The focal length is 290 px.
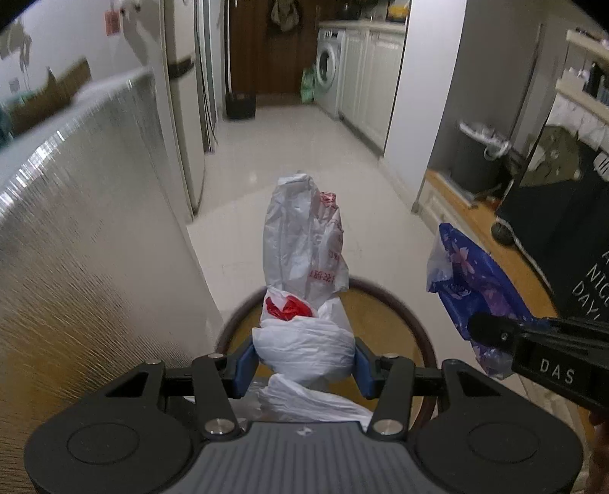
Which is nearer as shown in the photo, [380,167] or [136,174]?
[136,174]

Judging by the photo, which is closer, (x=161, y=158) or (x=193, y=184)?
(x=161, y=158)

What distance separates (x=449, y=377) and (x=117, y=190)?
0.975 ft

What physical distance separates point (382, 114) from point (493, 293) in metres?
1.678

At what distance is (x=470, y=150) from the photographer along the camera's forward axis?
983mm

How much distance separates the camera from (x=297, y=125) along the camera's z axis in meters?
2.148

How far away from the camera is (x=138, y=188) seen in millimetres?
287

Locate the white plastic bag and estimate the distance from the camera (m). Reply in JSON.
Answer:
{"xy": [304, 342], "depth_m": 0.115}

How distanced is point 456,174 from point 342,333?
124.9 centimetres

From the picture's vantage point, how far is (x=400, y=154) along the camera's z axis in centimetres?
142.7

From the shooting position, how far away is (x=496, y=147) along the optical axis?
897mm

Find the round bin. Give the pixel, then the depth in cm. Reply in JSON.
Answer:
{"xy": [415, 323], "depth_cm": 32.1}

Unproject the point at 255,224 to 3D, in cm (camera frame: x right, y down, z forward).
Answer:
(-21.2, -9.9, 122.8)

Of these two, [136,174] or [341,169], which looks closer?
[136,174]

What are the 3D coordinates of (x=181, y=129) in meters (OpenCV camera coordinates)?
(-0.474, -0.473, 0.976)

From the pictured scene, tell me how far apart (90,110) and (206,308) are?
0.416 meters

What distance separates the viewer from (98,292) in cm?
18.3

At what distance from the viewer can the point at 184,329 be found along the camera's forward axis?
0.391 m

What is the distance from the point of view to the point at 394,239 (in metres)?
1.220
